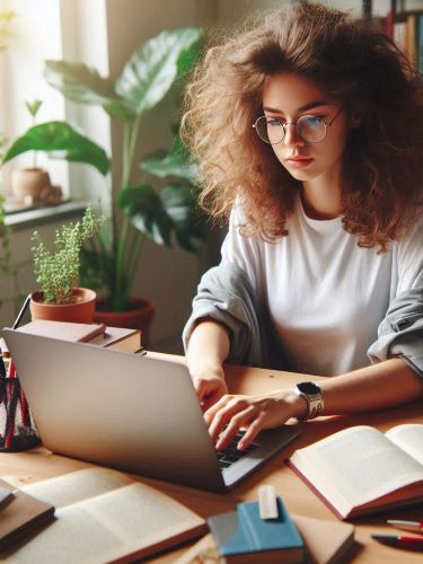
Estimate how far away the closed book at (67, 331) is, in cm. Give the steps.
Edges: (18, 328), (103, 334)
Real size ≈ 13.5 cm
Apparent size = sqrt((103 - 18)^2 + (334 - 328)^2) = 85 px
Focal length ≈ 890 px
Distance = focal length * real size / apparent size = 890 * 13.5 / 85 = 141.4 cm
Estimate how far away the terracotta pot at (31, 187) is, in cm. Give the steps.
Edges: (11, 184), (51, 184)
Real size ≈ 12.6 cm
Apparent size = 51 - 11 = 40 px
Distance = focal length * real size / apparent size = 890 * 12.6 / 40 = 280.4 cm
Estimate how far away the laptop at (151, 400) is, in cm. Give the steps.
Edges: (14, 365), (299, 432)
Real size ≈ 36.3 cm
Apparent size = sqrt((299 - 14)^2 + (432 - 365)^2) = 293 px
Distance = focal length * real size / apparent size = 890 * 36.3 / 293 = 110.3 cm
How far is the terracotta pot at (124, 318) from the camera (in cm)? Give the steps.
Edges: (95, 319), (153, 319)
Real size ≈ 18.8 cm
Apparent size = 153 - 95 = 58 px
Distance = focal length * real size / apparent size = 890 * 18.8 / 58 = 288.5 cm
